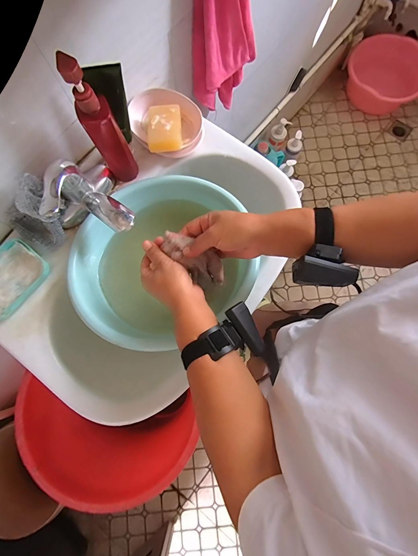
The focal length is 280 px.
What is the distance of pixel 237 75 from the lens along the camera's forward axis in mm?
657

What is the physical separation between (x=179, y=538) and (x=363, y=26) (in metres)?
2.42

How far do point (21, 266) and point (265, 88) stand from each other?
1271mm

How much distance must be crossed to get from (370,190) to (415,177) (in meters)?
0.25

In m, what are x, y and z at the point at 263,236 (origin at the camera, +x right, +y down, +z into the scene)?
(0.070, -0.052, 0.357)

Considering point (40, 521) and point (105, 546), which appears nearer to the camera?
point (40, 521)

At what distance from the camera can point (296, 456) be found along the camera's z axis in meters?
0.23

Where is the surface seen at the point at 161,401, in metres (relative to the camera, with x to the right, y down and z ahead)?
(-0.080, 0.207, 0.468)

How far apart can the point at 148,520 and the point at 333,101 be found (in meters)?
2.24

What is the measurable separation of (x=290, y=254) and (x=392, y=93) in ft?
6.70

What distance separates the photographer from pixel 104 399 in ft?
1.52

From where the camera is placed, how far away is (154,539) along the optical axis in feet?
3.40

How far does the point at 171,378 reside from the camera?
0.49 m

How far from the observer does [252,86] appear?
1.25 m

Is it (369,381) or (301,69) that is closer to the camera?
(369,381)

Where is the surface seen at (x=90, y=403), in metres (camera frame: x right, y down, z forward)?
(-0.193, 0.204, 0.455)

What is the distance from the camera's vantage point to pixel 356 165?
1476 mm

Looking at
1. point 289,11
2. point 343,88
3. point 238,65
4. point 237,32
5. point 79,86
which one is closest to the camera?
point 79,86

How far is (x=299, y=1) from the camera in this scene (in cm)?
99.4

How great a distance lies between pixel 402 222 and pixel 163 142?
38.7cm

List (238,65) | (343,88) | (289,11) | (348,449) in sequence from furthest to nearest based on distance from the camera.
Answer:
1. (343,88)
2. (289,11)
3. (238,65)
4. (348,449)

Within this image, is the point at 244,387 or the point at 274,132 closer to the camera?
the point at 244,387

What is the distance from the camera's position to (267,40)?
110.1 centimetres
